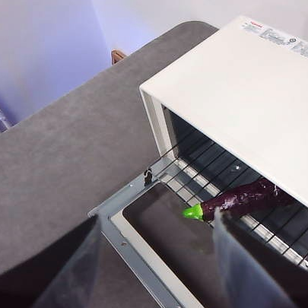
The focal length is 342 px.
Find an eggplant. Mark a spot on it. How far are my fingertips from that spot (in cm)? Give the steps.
Where the fingertips would meet: pixel (159, 222), depth ≈ 13.4 cm
Eggplant: pixel (246, 198), depth ≈ 42.9 cm
Ahead = object depth - fingertip depth = 42.9 - 13.4 = 29.5 cm
Right of the fingertips ≈ 10.7 cm
Down from the fingertips ≈ 2.7 cm
Distance = √(ahead² + right² + down²) = √(29.5² + 10.7² + 2.7²) = 31.5 cm
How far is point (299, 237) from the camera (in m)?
0.455
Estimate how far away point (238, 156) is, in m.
0.364
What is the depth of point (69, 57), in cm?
143.0
